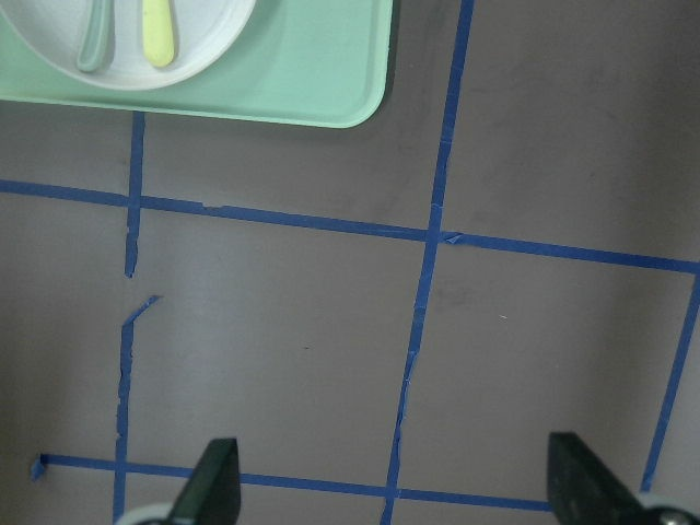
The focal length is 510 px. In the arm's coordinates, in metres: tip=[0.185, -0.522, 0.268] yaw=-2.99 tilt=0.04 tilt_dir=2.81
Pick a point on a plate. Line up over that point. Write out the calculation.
Plate: pixel (51, 26)
Spot straight below the gripper: (358, 294)
Offset right in the image ~ -0.221 m
Offset up in the image ~ 0.212 m
Image right, in the arm's axes = (cos(yaw), sin(yaw)) = (cos(-2.99), sin(-2.99)) = (-0.989, -0.151)
Image up, in the arm's axes = (-sin(yaw), cos(yaw)) = (0.151, -0.989)
Move = offset right * image right + offset up * image up = -0.221 * (-0.989, -0.151) + 0.212 * (0.151, -0.989) = (0.251, -0.176) m
New position = tip + move = (0.185, -0.522) + (0.251, -0.176) = (0.436, -0.698) m
Length of the move = sqrt(0.251**2 + (-0.176)**2) = 0.307 m
Already lined up (within 0.02 m)? 0.307 >= 0.02, so no
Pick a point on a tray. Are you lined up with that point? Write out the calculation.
Tray: pixel (304, 65)
Spot straight below the gripper: (358, 294)
Offset right in the image ~ -0.037 m
Offset up in the image ~ 0.182 m
Image right, in the arm's axes = (cos(yaw), sin(yaw)) = (cos(-2.99), sin(-2.99)) = (-0.989, -0.151)
Image up, in the arm's axes = (-sin(yaw), cos(yaw)) = (0.151, -0.989)
Move = offset right * image right + offset up * image up = -0.037 * (-0.989, -0.151) + 0.182 * (0.151, -0.989) = (0.064, -0.174) m
New position = tip + move = (0.185, -0.522) + (0.064, -0.174) = (0.249, -0.696) m
Length of the move = sqrt(0.064**2 + (-0.174)**2) = 0.185 m
Lined up (within 0.02 m)? 0.185 >= 0.02, so no
